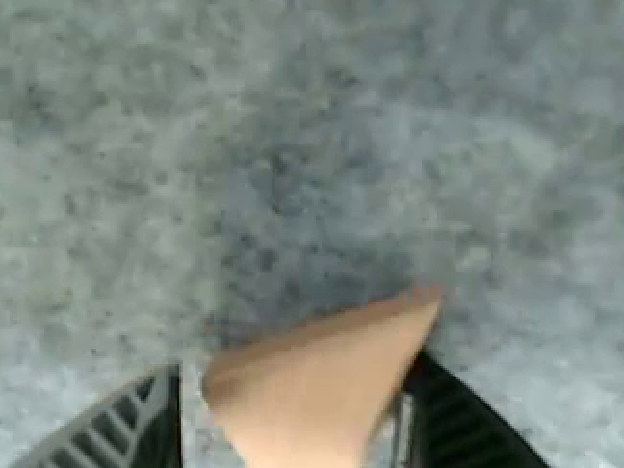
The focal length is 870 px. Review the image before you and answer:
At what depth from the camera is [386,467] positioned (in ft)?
0.423

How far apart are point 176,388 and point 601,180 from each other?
60 mm

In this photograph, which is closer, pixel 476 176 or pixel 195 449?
pixel 476 176

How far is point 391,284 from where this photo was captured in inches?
4.58

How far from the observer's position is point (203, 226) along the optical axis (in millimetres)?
117

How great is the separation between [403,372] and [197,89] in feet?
0.149

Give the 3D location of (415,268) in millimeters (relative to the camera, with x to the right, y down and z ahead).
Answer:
(14, 5, 115)

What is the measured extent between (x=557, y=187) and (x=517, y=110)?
11 mm

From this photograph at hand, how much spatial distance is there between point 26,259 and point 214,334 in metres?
0.029

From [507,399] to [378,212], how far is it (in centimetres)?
3.3

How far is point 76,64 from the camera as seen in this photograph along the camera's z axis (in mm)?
110

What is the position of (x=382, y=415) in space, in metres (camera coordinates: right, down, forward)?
(0.010, 0.024, 0.117)

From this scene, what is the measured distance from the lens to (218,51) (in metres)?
0.107

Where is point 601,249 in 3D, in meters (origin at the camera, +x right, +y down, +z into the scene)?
(0.036, 0.002, 0.110)

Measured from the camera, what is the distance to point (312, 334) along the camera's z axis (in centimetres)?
11.6

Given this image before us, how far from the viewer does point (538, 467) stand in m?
0.099

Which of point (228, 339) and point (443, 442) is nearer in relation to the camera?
point (443, 442)

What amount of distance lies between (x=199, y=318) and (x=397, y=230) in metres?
0.032

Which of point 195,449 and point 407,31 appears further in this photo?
point 195,449

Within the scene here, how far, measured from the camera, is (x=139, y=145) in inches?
4.47

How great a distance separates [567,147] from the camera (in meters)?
0.105
